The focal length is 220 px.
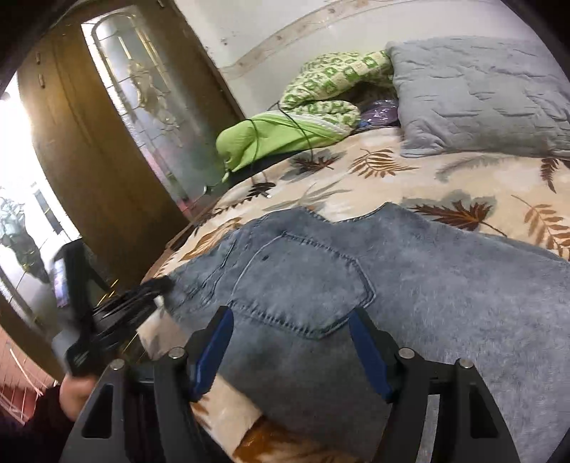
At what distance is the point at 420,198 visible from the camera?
27.7 cm

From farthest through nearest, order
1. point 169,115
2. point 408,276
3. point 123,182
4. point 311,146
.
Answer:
point 169,115
point 123,182
point 311,146
point 408,276

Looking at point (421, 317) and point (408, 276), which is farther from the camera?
point (408, 276)

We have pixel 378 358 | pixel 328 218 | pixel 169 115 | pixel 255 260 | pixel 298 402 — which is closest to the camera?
pixel 378 358

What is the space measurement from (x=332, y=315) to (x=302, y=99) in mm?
587

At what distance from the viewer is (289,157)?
1.776 feet

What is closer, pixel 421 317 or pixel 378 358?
pixel 378 358

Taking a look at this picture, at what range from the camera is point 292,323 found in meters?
0.18

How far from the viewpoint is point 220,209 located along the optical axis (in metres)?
0.56

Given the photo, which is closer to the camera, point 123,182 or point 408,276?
point 408,276

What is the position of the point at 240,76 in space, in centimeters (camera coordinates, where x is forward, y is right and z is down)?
(94.0, -27.8, -100.7)

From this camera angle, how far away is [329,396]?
0.13m

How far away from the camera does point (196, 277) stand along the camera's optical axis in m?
0.29

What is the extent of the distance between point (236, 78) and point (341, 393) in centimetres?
139.4

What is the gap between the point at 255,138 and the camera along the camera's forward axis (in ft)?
1.88

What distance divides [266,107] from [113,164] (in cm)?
85.6

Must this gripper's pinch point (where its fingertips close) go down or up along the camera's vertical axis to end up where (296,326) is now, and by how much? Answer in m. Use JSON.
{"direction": "down", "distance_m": 0.028}

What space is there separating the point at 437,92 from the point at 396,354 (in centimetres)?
51.0

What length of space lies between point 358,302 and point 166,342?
0.916ft

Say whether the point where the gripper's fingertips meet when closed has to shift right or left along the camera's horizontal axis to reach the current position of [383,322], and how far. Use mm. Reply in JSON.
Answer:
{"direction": "right", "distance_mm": 74}

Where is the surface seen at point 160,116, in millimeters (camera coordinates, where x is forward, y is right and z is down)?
(738, -591, -618)

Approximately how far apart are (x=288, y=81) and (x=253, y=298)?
1096mm

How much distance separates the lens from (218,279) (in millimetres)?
263

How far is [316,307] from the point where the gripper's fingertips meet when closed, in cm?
6.5

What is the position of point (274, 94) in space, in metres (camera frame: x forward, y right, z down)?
(0.950, -0.079, -0.840)

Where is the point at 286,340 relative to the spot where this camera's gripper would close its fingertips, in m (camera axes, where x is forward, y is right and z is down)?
(0.045, -0.003, 0.039)

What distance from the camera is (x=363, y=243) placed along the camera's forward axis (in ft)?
0.78
